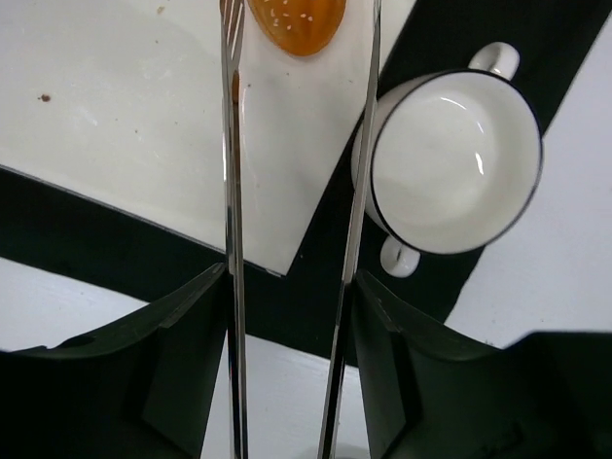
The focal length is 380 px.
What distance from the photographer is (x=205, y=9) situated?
0.21m

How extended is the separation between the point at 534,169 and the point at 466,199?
4.8 cm

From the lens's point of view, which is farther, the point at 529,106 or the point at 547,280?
the point at 547,280

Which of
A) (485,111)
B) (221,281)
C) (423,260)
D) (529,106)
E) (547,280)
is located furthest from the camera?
(547,280)

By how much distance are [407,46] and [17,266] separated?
0.29 meters

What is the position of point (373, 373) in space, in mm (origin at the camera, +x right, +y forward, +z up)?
(18, 99, -38)

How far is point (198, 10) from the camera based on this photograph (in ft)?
0.71

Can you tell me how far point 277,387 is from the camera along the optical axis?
304 mm

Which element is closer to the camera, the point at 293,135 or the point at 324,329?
the point at 293,135

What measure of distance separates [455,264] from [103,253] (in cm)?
24.6

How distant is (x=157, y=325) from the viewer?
0.283 ft

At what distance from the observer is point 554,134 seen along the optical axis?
0.914 ft

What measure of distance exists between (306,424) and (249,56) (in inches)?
11.14

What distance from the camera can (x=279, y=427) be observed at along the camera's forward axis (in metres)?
0.31

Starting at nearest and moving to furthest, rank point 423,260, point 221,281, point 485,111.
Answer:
1. point 221,281
2. point 485,111
3. point 423,260

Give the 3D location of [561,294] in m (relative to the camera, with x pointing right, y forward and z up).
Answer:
(0.214, 0.317, -0.054)

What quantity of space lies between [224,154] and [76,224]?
104 millimetres

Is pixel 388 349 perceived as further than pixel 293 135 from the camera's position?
No

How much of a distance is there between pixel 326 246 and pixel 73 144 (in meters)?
0.17

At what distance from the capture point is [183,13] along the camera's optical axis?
214mm

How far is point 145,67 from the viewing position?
21.9 cm

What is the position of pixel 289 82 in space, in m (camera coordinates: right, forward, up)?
(-0.010, 0.230, 0.089)

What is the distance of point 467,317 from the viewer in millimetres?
311
